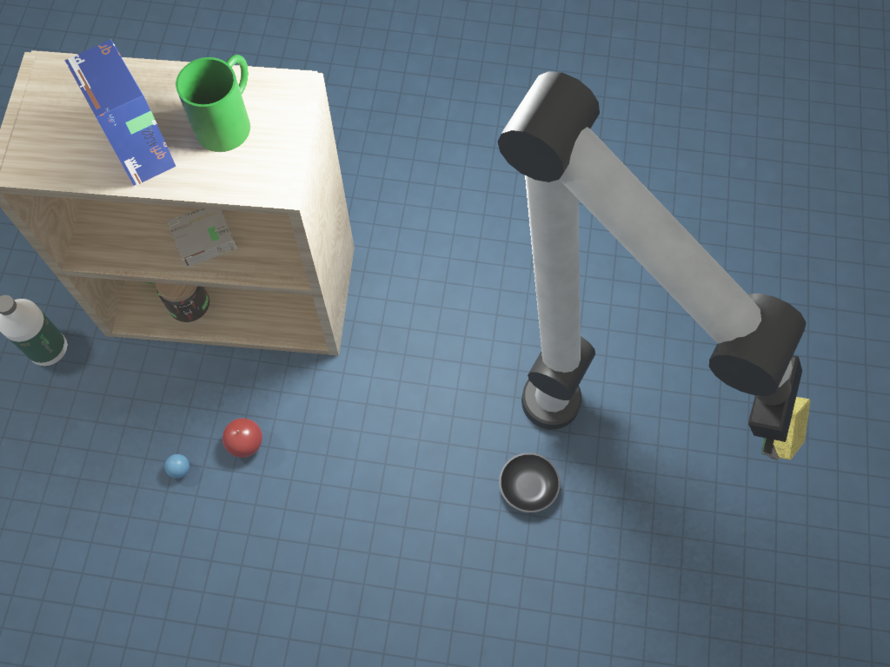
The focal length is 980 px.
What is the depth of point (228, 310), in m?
1.75
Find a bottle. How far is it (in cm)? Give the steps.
Location: (31, 331)
Edges: (14, 343), (43, 314)
Size in pixels = √((43 − 14)² + (343 − 314)²) = 41 px
True size ≈ 6.8 cm
Depth = focal length × true size / size in pixels = 980 × 6.8 / 41 = 162.5 cm
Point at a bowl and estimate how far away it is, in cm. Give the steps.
Location: (529, 482)
Edges: (516, 456), (543, 509)
Size in pixels = √((543 − 516)² + (509 − 456)²) = 59 px
True size ≈ 9.7 cm
Depth = focal length × true size / size in pixels = 980 × 9.7 / 59 = 161.1 cm
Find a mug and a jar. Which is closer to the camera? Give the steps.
Mug: pixel (222, 115), depth ≈ 123.7 cm
Jar: pixel (183, 300), depth ≈ 166.7 cm
Compare the depths: 123.7 < 166.7
Closer: mug
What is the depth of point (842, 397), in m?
1.70
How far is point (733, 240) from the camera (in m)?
1.82
